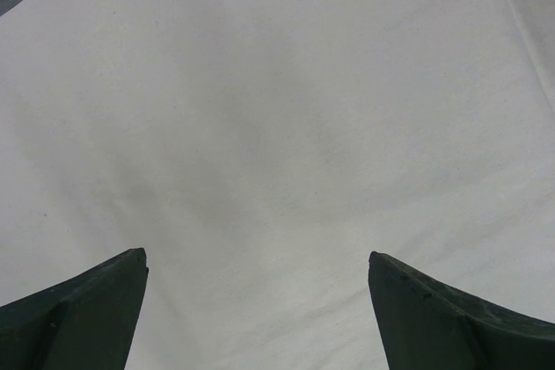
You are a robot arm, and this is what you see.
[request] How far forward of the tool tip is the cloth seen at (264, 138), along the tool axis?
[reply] 12.7 cm.
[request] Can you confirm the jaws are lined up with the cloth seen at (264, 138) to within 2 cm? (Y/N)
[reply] N.
